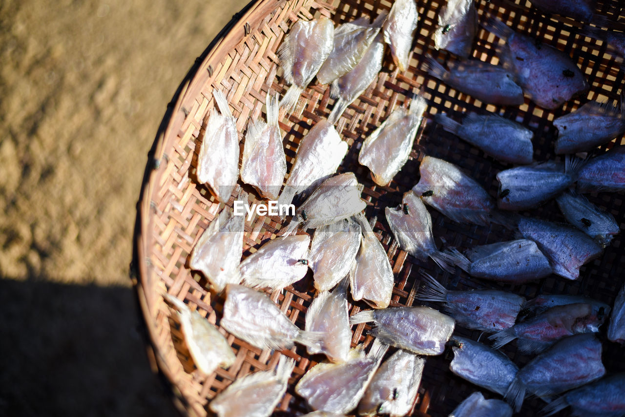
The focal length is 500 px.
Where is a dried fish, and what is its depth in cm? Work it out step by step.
Pixel: (551, 326)
Edges: (493, 344), (604, 312)
Span in pixels = √((604 − 493)² + (344 − 312)²) = 116 px
Real span ≈ 10.0 cm
Depth = focal length × real span / span in pixels = 500 × 10.0 / 116 = 43.1 cm
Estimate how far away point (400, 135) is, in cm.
46.3
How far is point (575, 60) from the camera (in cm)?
47.6
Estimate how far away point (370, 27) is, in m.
0.472
